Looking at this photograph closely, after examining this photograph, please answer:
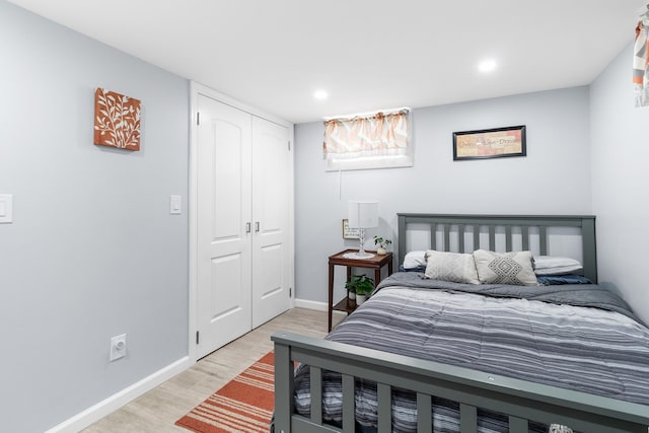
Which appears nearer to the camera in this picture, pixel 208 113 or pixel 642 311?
pixel 642 311

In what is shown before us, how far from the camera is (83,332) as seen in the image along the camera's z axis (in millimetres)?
1857

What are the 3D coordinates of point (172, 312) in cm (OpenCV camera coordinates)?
(-116, 74, 242)

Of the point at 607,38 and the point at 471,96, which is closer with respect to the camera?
the point at 607,38

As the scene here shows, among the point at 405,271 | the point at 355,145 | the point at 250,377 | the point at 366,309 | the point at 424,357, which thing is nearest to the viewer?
the point at 424,357

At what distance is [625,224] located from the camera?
2.09m

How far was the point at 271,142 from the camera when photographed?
3.52m

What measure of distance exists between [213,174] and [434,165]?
215cm

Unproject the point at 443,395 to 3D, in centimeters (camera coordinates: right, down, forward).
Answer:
(37, 56, 99)

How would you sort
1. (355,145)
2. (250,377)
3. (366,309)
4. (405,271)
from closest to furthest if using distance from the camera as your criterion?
(366,309)
(250,377)
(405,271)
(355,145)

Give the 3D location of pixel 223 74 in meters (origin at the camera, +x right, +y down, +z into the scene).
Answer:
(-0.78, -1.09, 2.44)

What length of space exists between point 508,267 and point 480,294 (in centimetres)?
41

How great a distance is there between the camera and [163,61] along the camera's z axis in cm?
221

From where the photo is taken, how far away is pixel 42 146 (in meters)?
1.68

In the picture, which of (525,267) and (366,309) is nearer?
(366,309)

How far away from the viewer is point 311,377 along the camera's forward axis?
47.3 inches

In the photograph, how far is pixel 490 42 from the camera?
77.4 inches

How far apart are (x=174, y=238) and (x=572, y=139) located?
135 inches

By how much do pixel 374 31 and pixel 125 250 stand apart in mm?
2085

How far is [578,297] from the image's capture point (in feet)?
6.63

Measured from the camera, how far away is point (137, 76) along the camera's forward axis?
2.16 m

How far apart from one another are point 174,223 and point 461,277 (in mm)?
2282

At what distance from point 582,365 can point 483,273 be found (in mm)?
1300
